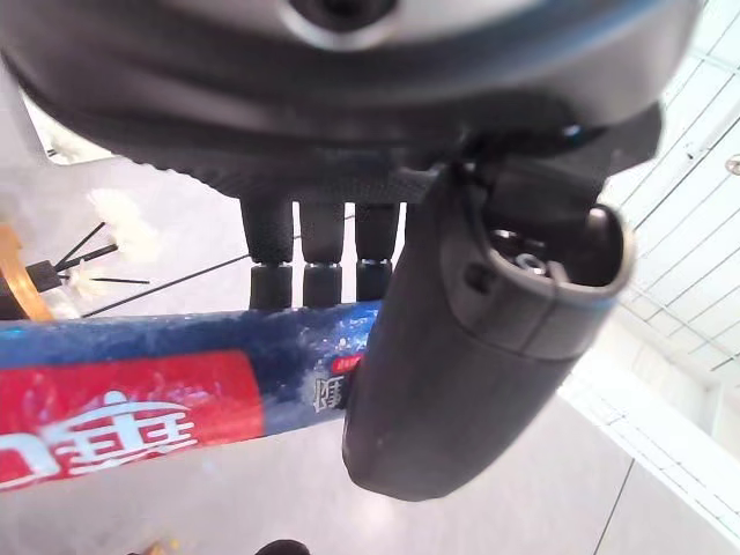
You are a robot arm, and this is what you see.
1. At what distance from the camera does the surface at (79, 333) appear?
about 84 mm
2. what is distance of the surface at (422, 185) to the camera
about 70 mm
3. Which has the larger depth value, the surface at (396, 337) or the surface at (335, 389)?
the surface at (335, 389)
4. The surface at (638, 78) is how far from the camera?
about 42 mm
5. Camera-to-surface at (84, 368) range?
about 80 mm
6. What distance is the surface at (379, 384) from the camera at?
about 74 mm
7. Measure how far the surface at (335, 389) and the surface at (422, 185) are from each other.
about 66 mm
